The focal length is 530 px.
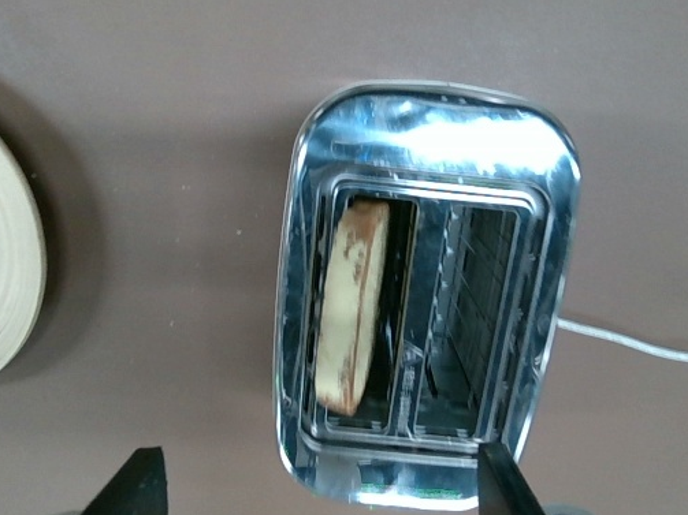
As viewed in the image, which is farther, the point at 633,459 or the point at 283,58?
the point at 633,459

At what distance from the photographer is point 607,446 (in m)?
0.512

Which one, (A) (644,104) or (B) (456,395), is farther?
(A) (644,104)

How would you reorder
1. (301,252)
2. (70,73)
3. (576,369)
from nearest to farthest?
(301,252), (70,73), (576,369)

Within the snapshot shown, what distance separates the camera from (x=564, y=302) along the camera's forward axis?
476 mm

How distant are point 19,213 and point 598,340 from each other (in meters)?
0.518

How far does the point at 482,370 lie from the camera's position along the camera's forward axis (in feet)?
1.043

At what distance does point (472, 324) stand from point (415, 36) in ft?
0.769

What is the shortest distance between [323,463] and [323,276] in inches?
4.75

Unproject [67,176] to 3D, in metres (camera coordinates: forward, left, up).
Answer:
(0.465, 0.240, 0.070)

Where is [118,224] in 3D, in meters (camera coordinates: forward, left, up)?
(0.473, 0.200, 0.029)

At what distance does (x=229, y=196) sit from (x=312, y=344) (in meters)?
0.210

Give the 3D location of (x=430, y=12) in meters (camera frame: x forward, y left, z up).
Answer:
(0.415, -0.068, 0.193)

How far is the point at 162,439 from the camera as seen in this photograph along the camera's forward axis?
53.0cm

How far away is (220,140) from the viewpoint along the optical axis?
44.9 cm

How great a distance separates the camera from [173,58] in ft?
1.418

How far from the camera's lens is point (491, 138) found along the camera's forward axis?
25.9cm

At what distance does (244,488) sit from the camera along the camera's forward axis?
21.35 inches

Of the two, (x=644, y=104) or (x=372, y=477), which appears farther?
(x=644, y=104)

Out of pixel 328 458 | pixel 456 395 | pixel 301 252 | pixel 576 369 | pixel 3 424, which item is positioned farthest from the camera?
pixel 3 424

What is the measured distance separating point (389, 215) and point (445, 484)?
0.554 ft

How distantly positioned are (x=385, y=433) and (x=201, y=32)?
337 mm

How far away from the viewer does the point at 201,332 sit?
1.630ft
